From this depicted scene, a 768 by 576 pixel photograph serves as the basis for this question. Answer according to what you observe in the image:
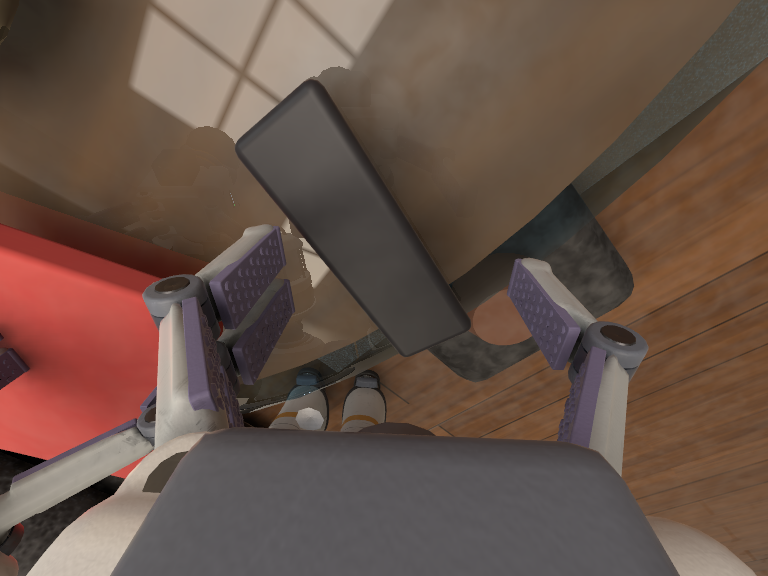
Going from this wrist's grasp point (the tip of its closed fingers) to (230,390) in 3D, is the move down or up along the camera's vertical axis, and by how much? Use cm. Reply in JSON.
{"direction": "down", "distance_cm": 3.3}

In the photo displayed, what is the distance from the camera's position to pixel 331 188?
0.140 meters

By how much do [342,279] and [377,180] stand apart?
5.5cm

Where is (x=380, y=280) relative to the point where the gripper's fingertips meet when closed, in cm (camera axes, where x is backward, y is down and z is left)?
(-3.2, -0.2, 0.8)

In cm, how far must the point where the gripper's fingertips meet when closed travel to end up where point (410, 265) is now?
2.9

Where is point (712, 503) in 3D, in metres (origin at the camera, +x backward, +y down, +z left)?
(-1.156, 0.811, -1.237)

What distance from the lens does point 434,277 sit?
16.3cm

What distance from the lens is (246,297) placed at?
0.342 feet

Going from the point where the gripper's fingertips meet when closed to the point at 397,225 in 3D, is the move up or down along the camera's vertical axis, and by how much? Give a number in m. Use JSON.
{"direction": "up", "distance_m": 0.028}

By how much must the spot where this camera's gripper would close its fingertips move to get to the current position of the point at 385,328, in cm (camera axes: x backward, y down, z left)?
(-4.9, 2.6, 0.5)

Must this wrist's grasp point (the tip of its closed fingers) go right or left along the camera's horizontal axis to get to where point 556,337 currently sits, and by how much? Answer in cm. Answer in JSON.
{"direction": "right", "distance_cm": 4.9}

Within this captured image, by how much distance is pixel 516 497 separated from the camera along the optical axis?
19 millimetres

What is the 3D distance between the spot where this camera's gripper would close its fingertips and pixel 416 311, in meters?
0.046

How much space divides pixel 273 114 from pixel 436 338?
0.140m

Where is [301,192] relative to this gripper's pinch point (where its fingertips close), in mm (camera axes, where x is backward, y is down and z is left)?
(-9, -42, 44)

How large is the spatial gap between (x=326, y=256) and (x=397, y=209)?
4.4 cm

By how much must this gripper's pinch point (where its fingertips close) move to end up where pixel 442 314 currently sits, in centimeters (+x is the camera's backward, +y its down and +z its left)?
(-4.1, 1.7, -2.7)

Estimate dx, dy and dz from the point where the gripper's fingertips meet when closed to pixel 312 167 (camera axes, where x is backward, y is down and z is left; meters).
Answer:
(-0.003, -0.051, 0.038)

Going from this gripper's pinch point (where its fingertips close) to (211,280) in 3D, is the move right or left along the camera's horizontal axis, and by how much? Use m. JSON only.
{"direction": "left", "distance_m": 0.057}

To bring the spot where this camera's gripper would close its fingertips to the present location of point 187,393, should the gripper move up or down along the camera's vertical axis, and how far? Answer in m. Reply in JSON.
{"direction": "down", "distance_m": 0.022}
